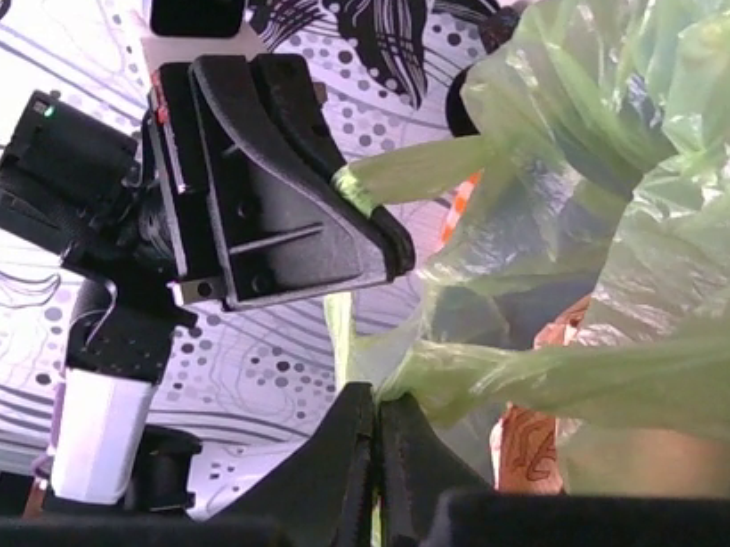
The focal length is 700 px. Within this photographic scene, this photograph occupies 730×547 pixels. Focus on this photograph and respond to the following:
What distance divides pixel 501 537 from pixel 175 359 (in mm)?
854

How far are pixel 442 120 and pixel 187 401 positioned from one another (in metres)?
0.468

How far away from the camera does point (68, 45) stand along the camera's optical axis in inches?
28.35

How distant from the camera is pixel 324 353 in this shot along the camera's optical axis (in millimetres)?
893

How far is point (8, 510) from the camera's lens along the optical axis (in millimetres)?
944

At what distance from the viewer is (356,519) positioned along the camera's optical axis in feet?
0.254

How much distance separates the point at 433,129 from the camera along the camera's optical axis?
2.763 feet

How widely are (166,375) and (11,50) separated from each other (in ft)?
1.293

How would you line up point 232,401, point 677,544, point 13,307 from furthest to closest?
point 232,401 > point 13,307 > point 677,544

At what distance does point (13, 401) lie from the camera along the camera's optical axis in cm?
80.5

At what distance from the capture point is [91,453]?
52.0 cm

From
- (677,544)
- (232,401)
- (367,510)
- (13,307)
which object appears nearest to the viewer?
(677,544)

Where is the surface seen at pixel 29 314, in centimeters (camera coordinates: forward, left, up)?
(78.2, 38.0, -4.7)

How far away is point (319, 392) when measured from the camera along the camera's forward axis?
2.975ft

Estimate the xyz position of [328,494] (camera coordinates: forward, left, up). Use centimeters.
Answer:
(8.4, 0.4, -2.7)

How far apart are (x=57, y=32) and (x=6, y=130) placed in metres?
0.115

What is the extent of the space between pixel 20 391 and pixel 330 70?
517 mm

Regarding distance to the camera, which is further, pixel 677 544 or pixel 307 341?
pixel 307 341

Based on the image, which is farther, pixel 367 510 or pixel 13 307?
pixel 13 307

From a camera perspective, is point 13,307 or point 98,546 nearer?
point 98,546

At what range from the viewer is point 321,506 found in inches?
3.13

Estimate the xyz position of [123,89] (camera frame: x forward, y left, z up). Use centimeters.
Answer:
(74.4, 25.6, 19.4)
